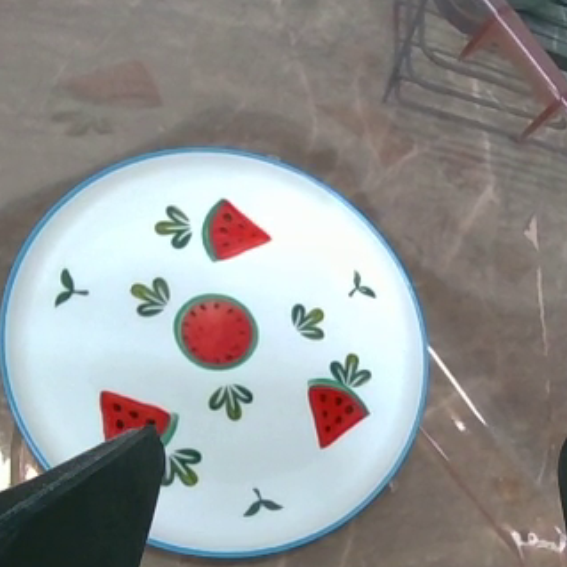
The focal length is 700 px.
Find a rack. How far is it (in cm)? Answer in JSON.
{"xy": [480, 91], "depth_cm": 48.1}
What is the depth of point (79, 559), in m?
0.11
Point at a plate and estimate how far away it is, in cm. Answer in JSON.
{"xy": [203, 295], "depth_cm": 35.0}
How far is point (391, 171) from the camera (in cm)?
43.2
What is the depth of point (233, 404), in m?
0.34
